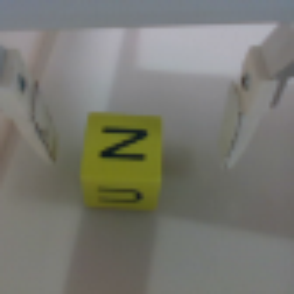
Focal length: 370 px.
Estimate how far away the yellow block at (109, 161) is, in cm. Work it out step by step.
Physical size ≈ 3.3 cm
Endpoints: (82, 161), (159, 161)
Apparent size = 159 − 82 = 77 px
Depth = focal length × physical size / apparent size = 370 × 3.3 / 77 = 15.9 cm
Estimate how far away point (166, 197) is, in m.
0.189
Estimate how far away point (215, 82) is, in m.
0.224
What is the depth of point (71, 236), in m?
0.178
